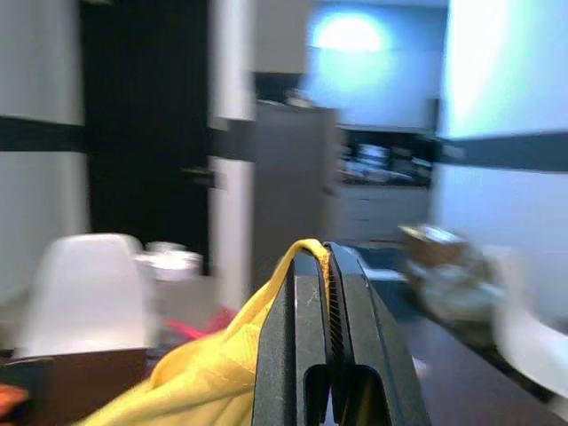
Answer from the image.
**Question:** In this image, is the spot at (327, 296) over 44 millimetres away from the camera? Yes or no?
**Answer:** yes

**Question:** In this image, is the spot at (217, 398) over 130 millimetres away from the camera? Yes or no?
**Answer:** no

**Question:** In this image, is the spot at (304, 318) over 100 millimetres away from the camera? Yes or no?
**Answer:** no

